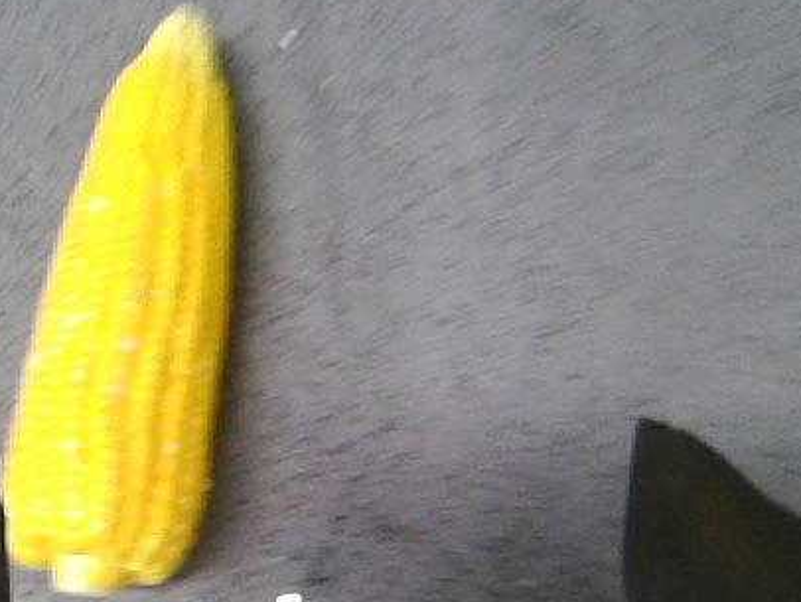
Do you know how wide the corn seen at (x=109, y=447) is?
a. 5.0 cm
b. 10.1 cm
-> a
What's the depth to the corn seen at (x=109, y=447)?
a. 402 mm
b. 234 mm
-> b
